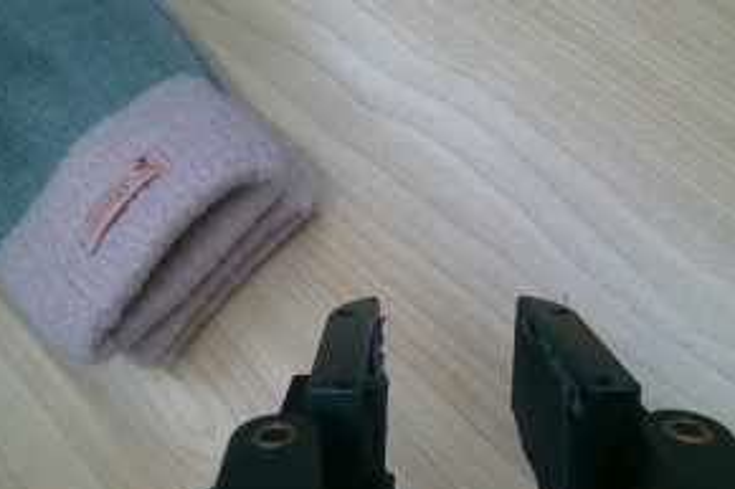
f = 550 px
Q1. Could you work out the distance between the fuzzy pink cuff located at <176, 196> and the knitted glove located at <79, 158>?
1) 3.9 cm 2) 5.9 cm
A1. 1

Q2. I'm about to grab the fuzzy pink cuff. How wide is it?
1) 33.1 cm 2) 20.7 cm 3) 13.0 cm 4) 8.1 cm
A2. 4

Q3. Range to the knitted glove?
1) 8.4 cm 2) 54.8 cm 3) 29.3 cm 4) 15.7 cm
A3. 4

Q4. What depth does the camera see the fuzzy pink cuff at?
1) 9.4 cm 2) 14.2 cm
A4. 2

